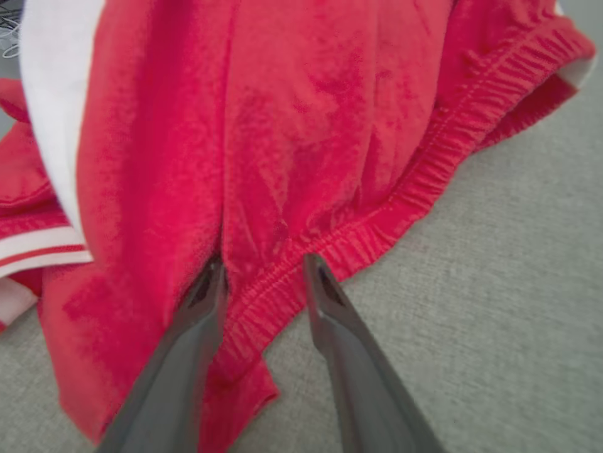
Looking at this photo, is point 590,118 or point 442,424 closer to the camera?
point 442,424

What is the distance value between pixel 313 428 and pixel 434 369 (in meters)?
0.042

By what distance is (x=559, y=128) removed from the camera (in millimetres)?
175

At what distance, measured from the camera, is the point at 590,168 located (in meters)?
0.156

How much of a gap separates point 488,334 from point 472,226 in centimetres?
4.4

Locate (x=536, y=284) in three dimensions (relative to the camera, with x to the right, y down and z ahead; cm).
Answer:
(8.5, 2.1, 11.6)

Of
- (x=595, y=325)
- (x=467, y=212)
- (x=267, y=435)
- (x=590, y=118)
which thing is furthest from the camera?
(x=590, y=118)

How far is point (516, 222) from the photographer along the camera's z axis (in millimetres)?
133

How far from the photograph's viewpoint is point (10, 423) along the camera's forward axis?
0.084m

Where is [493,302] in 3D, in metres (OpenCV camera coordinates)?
(0.067, 0.027, 0.112)

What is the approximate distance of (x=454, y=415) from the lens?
0.091m

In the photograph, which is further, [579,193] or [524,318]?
[579,193]

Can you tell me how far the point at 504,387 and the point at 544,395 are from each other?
1.2cm

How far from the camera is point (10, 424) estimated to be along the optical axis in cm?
8.4

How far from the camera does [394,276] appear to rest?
0.117 metres

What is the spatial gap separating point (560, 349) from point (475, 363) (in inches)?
1.17

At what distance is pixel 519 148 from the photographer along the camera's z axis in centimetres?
16.2
